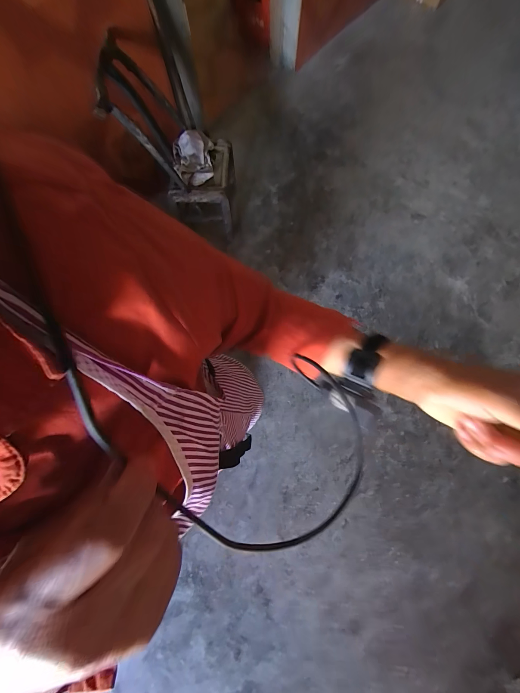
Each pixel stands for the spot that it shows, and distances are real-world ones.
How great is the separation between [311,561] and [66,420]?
1407 millimetres

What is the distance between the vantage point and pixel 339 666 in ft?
3.477

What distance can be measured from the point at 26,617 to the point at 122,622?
4.0cm

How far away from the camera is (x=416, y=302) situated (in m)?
1.630

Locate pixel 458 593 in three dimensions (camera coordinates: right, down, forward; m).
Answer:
(0.851, 1.060, 1.133)

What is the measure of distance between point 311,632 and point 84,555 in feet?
4.864

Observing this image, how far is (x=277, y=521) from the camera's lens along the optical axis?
1.222 metres

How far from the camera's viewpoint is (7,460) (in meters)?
0.117

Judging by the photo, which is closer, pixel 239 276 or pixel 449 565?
pixel 239 276

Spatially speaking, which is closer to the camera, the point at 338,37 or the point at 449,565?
the point at 449,565

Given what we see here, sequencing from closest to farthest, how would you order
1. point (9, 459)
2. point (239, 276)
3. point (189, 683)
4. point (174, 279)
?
point (9, 459), point (174, 279), point (239, 276), point (189, 683)

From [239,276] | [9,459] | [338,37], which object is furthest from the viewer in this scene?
[338,37]

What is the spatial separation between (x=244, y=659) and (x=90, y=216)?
5.415 feet

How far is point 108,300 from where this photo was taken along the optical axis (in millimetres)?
135

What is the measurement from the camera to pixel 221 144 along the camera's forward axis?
1.256 meters

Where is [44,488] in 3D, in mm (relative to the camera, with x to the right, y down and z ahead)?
(-126, 83, 154)

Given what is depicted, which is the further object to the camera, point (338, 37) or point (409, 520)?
point (338, 37)

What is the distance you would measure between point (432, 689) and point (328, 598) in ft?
1.632

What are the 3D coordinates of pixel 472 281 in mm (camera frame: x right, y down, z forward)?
(1273, -388, 1582)

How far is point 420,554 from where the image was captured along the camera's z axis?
1.150m

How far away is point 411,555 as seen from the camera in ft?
3.770

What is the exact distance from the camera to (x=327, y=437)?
49.74 inches

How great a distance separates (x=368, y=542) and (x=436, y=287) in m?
1.375
